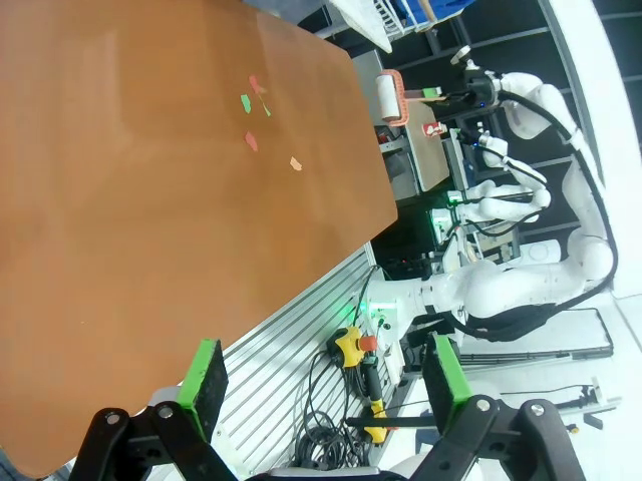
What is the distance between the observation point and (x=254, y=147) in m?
0.582

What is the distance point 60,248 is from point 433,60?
3499 millimetres

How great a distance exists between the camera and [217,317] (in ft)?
1.471

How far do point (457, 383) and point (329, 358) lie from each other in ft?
2.486

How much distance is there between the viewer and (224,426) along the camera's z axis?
0.523 meters

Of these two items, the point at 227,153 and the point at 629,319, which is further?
the point at 629,319

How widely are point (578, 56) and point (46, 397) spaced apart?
3673 millimetres

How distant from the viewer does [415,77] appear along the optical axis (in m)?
3.176

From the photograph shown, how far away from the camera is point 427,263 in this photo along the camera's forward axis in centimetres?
210.4

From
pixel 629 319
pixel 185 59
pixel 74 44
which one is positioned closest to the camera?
pixel 74 44

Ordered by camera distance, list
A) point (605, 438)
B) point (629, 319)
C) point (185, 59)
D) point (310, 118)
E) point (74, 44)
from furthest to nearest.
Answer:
point (629, 319) > point (605, 438) > point (310, 118) > point (185, 59) > point (74, 44)

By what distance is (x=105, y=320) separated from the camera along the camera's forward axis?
0.311m

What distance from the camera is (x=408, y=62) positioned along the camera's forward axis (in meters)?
3.131

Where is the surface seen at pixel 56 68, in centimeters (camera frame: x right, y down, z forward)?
(-28.3, -19.0, 28.1)

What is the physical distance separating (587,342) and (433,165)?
2006 millimetres

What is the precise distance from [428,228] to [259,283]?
1629 millimetres

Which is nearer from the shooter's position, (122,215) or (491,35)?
(122,215)

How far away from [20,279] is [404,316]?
3.109 feet

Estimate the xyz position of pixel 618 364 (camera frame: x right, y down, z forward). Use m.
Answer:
(2.296, 0.914, 2.016)

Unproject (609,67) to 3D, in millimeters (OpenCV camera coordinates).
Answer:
(2531, -1565, 2167)

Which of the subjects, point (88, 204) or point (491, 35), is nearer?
point (88, 204)

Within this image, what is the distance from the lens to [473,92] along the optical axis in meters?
0.775

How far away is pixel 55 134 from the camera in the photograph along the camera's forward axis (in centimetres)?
28.4
